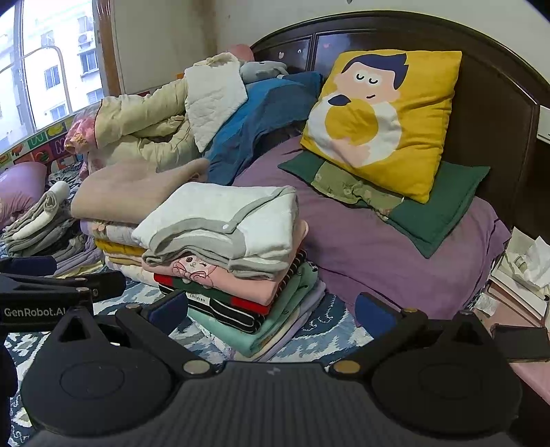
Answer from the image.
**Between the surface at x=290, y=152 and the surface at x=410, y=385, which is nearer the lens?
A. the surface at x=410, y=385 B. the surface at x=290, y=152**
A.

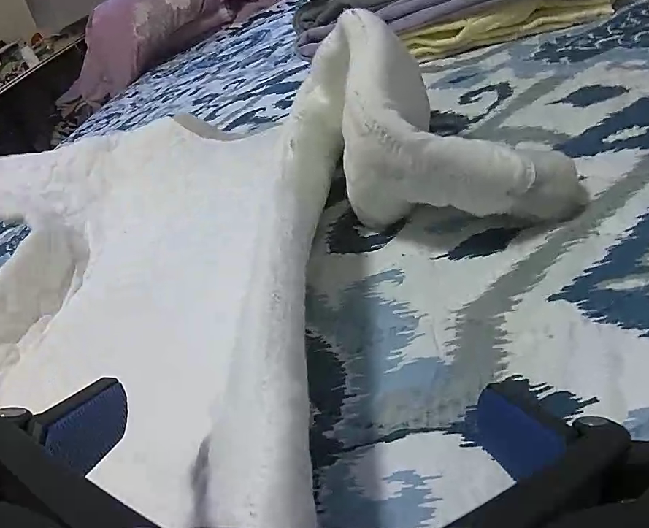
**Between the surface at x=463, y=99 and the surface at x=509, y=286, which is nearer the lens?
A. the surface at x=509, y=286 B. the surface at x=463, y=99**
A.

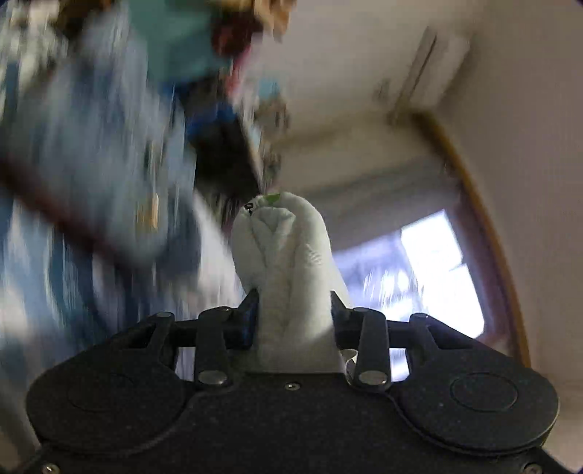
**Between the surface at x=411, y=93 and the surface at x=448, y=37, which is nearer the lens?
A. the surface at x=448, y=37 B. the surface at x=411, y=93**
A.

